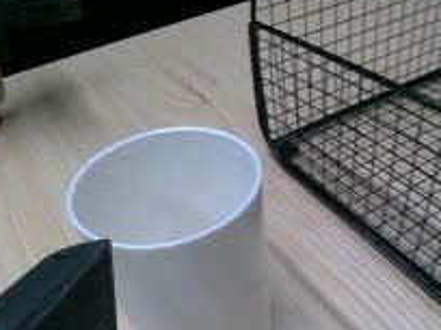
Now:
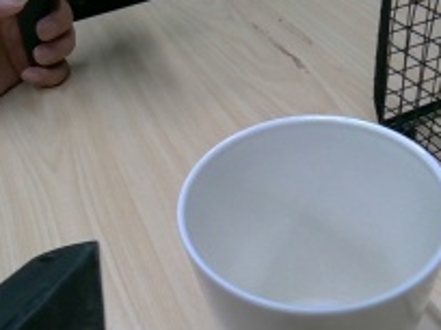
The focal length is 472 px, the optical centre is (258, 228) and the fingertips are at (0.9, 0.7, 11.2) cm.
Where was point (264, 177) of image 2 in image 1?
[145, 178]
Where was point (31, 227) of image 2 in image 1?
out of view
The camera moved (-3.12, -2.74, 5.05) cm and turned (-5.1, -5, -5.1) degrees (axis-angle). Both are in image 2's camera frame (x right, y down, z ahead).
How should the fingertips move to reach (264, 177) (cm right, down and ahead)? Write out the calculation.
In image 1: (145, 178)
Lens distortion: small
Without the rotation = (145, 178) rotated by (5.1, 5, 5.1) degrees = (193, 128)
Parallax in x = 193 − 264 = -71 px
Pixels from centre = 193 − 258 = -65 px
Depth = (focal length × move right − pixels from centre × move ahead) ÷ parallax = (472 × (-3.12) − (-65) × 5.05) ÷ (-71) = (-1472.64 − (-328.25)) ÷ (-71) = -1144.39 ÷ (-71) = 16.1 cm
Right of the camera = (x − centre x) × depth ÷ focal length = (264 − 258) × 16.1 ÷ 472 = 0.2 cm
Down from the camera = (y − centre y) × depth ÷ focal length = (177 − 228) × 16.1 ÷ 472 = -1.7 cm
Offset = (right, down, depth) − fingertips = (0.2, -1.7, 16.1) − (0.9, 0.7, 11.2) = (-0.7, -2.4, 4.9) cm
If I closed now, would that point be between the fingertips? no
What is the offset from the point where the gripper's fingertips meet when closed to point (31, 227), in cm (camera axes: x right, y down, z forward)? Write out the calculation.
In image 1: out of view, so can't triangulate
Estimated depth ≈ 27.0 cm
Right of the camera = (x − centre x) × depth ÷ focal length = (31 − 258) × 27.0 ÷ 472 = -13.0 cm
Down from the camera = (y − centre y) × depth ÷ focal length = (227 − 228) × 27.0 ÷ 472 = -0.1 cm
Offset = (right, down, depth) − fingertips = (-13.0, -0.1, 27.0) − (0.9, 0.7, 11.2) = (-13.9, -0.8, 15.8) cm
If I closed now, would that point be between the fingertips? no
